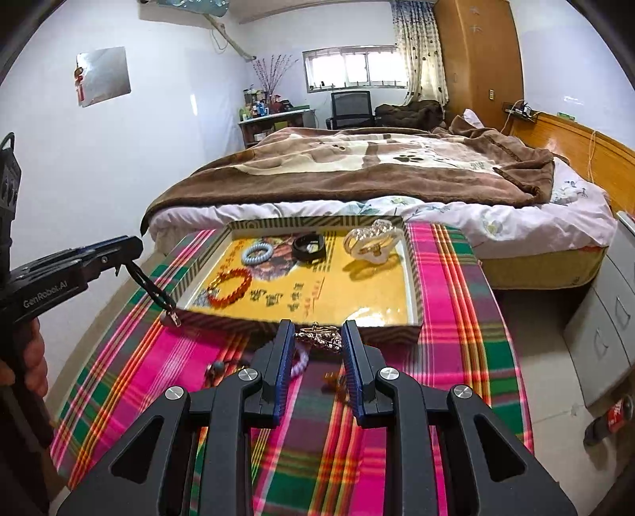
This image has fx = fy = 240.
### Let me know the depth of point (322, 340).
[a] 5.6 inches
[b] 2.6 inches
a

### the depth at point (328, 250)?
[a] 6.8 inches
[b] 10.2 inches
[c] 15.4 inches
c

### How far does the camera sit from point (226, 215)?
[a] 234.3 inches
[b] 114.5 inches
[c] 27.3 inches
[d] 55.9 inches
c

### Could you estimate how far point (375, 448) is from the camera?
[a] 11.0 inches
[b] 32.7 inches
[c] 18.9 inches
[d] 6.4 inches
d

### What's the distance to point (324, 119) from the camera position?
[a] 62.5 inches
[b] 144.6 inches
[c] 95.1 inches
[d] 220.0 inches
c

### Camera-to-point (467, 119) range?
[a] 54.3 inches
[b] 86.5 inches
a

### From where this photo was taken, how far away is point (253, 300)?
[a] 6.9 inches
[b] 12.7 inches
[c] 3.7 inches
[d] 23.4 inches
b

